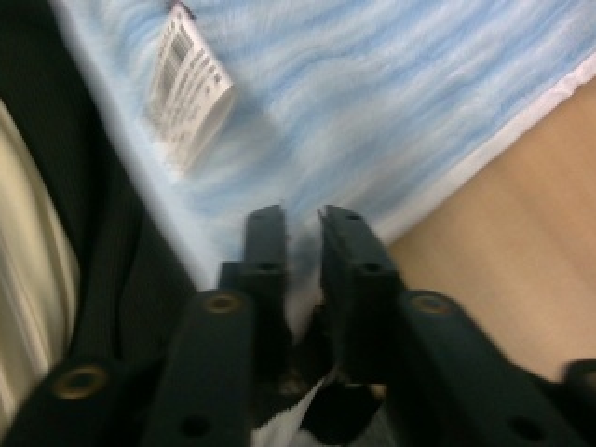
Find the distance between pixel (12, 343) and the camera. I need it in meters. A rough figure will do. around 0.15 m
How far is pixel (149, 311) from pixel (578, 174)? I need it in meters. A rough figure will do. around 0.18 m
Guess how far pixel (518, 162) is from the lens. I need it in meters. A rough figure will do. around 0.16 m
